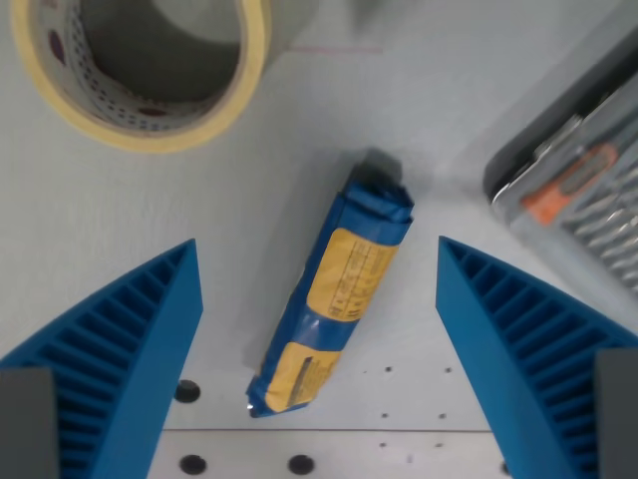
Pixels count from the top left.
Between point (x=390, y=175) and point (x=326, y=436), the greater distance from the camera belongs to point (x=326, y=436).
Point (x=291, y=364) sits 12.7 inches from the camera.
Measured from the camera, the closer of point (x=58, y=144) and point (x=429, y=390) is point (x=58, y=144).
